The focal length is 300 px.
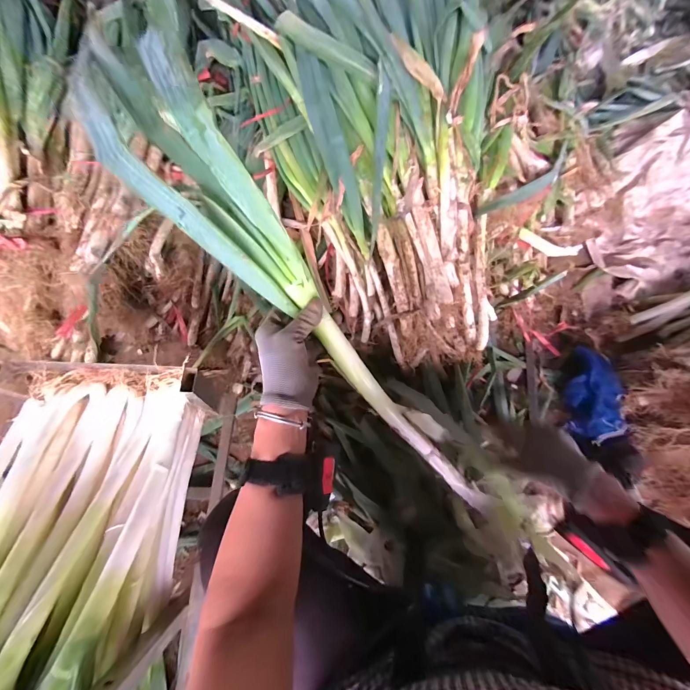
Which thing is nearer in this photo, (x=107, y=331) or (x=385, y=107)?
(x=385, y=107)

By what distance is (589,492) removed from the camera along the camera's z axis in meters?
0.315

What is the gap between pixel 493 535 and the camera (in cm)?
49.5

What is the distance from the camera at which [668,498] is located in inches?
25.58

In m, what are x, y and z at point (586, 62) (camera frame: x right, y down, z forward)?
(0.904, -1.055, 1.138)

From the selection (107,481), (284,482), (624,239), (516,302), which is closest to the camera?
(284,482)

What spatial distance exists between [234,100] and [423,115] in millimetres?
476

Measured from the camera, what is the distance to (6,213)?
2.167ft

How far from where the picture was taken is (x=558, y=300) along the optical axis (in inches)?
35.46

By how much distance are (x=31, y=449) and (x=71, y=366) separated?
127 mm

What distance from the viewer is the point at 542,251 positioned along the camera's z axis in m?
0.852

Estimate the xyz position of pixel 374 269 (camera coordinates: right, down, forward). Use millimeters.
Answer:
(66, -167, 672)

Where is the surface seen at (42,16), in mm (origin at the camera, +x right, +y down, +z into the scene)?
(-734, -796, 738)

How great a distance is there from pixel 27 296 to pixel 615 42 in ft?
6.741

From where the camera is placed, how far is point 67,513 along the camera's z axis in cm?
41.5

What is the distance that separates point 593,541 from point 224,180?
54.1cm

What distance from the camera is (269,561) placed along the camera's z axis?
0.264 metres

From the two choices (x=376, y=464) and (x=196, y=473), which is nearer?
(x=376, y=464)

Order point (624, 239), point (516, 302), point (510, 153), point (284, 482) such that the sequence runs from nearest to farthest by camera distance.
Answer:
point (284, 482) < point (510, 153) < point (516, 302) < point (624, 239)

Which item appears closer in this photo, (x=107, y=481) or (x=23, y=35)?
(x=107, y=481)

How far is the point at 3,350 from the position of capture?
765mm

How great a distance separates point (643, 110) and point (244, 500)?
1561 mm

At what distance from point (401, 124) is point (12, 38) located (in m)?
0.906
